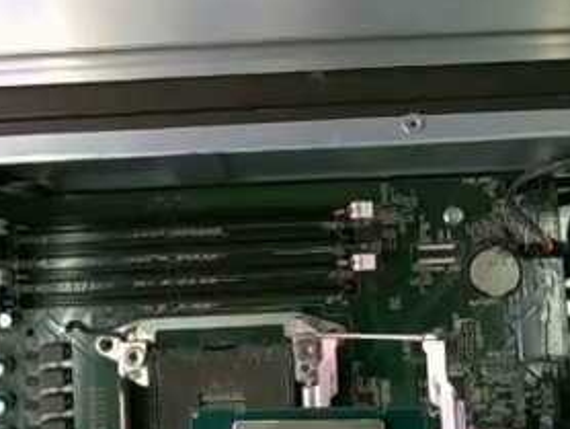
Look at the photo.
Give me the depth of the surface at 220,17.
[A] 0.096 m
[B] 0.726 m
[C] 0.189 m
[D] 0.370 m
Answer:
D
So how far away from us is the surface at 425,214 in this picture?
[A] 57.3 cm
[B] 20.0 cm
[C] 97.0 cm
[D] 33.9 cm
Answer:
D
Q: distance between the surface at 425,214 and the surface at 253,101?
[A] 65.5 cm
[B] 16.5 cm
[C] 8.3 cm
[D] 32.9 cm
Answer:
B
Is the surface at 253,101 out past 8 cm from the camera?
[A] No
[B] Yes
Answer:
B
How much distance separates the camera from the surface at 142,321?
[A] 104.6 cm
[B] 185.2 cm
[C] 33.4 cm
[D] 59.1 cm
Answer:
C
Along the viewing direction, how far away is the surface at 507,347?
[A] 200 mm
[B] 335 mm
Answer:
B
